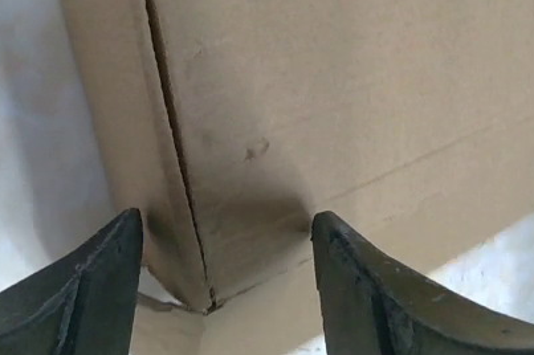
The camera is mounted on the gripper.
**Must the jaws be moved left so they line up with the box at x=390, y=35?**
No

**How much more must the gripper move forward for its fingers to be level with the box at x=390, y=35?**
About 5.5 centimetres

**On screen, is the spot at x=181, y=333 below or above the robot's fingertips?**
Below

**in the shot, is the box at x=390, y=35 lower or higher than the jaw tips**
Higher

